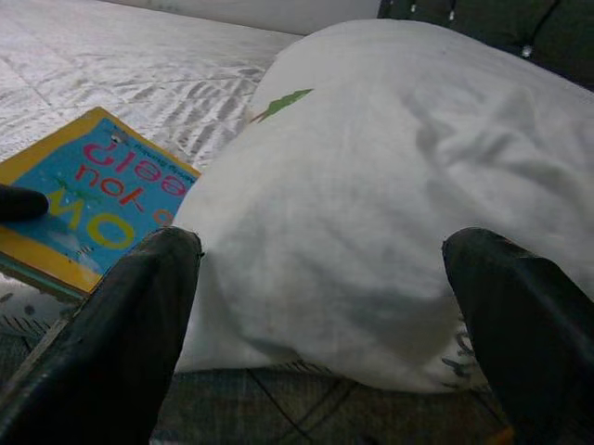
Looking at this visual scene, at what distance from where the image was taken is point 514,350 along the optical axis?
7.3cm

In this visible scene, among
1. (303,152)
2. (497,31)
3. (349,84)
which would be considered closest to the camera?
(303,152)

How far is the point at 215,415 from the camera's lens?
0.779 feet

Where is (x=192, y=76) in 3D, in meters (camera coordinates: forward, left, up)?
(0.742, 0.204, 0.279)

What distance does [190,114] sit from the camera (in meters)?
0.58

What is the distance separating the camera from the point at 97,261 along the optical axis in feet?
0.81

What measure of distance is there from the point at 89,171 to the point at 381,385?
258mm

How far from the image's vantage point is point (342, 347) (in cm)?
19.4

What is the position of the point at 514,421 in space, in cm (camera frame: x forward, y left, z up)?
(7.4, -4.3, -4.0)

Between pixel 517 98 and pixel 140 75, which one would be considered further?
pixel 140 75

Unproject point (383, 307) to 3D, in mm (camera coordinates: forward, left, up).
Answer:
(185, -43, -43)

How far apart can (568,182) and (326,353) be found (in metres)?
0.14

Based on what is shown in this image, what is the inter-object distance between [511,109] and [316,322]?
15.8cm

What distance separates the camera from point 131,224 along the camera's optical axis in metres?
0.28

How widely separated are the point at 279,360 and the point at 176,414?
0.271ft

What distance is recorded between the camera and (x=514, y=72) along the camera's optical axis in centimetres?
26.1

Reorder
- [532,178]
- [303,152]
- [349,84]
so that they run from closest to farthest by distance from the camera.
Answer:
1. [532,178]
2. [303,152]
3. [349,84]

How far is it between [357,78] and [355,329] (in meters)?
0.17

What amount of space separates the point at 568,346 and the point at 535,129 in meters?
0.17

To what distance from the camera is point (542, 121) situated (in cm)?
20.1

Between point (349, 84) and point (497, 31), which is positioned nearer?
point (349, 84)

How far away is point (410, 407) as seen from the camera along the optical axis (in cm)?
23.8

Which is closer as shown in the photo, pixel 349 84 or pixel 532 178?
pixel 532 178
